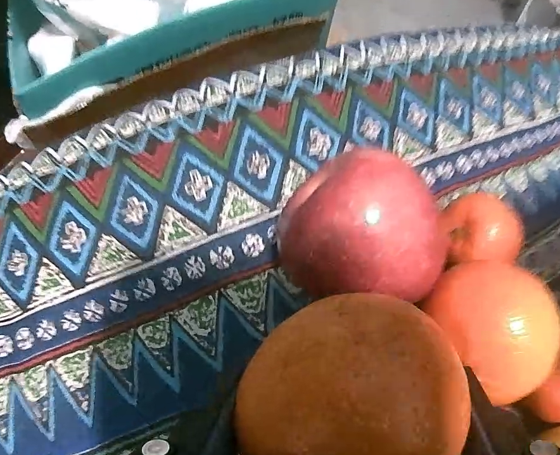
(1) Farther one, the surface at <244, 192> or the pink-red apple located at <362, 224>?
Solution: the surface at <244, 192>
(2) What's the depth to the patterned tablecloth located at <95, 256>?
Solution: 18.4 cm
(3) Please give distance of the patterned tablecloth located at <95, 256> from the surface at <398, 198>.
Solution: 14.8 cm
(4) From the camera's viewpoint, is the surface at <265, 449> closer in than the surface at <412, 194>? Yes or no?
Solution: yes
